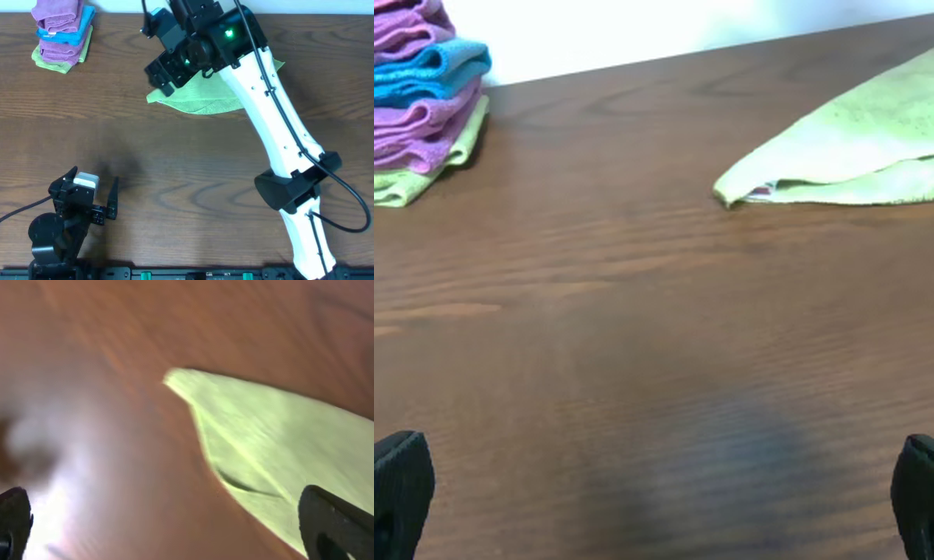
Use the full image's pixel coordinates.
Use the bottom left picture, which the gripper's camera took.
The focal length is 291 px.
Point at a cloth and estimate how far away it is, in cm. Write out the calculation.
Position in the image: (306, 465)
Edges: (284, 540), (324, 404)
Span in the image = √((324 − 284)² + (540 − 404)²) = 142 px
Real span ≈ 16.6 cm
Depth = focal length × real span ÷ span in the image = 291 × 16.6 ÷ 142 = 34.0 cm
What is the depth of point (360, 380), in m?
0.341
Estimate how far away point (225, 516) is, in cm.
34.2
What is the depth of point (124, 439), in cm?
35.8
